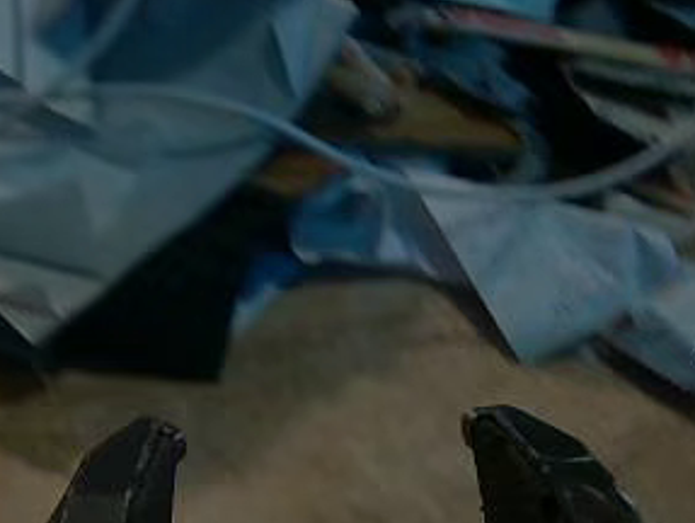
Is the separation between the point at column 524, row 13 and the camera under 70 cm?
Yep.
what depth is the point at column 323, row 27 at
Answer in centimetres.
30.0 cm.
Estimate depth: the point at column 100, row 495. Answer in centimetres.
8.7 cm.
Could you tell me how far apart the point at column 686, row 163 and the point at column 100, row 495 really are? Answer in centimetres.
30.6 cm.
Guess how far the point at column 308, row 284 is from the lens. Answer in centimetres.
32.6 cm.
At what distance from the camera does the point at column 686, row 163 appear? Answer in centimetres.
35.5 cm.
